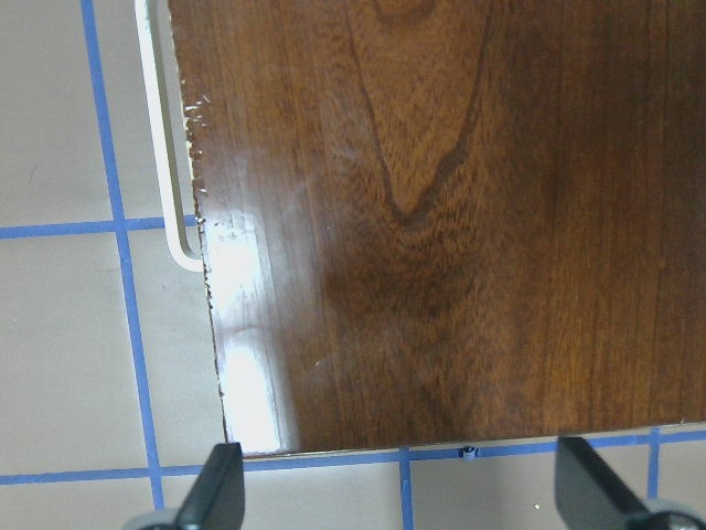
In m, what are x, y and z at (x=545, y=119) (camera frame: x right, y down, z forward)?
(0.083, -0.065, 0.233)

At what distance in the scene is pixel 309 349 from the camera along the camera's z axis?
251 millimetres

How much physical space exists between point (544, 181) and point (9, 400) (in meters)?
0.522

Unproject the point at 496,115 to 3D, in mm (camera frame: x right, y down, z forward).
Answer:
(61, -67, 233)

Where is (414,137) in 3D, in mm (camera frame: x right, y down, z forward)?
(24, -57, 234)

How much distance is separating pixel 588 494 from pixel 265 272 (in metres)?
0.169

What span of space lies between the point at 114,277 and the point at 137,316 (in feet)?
0.133

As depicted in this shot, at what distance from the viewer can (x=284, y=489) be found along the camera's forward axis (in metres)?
0.507

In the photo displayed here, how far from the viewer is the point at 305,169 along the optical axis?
0.236 metres

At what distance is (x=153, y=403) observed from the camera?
493 millimetres

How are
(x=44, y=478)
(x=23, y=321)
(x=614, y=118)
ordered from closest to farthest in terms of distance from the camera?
(x=614, y=118)
(x=23, y=321)
(x=44, y=478)

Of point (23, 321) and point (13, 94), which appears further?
point (23, 321)

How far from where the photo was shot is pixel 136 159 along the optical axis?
17.56 inches

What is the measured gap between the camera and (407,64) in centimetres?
22.9

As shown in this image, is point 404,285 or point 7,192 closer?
point 404,285

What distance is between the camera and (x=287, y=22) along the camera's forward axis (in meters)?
0.225

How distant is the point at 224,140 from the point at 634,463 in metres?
0.496

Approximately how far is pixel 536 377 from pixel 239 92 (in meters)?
0.194

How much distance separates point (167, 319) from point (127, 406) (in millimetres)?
99

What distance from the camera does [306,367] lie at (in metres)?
0.252

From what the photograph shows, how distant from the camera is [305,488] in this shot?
1.661 ft

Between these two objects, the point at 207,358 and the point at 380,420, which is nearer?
the point at 380,420

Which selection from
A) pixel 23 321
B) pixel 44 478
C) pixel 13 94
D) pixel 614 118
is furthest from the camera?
pixel 44 478
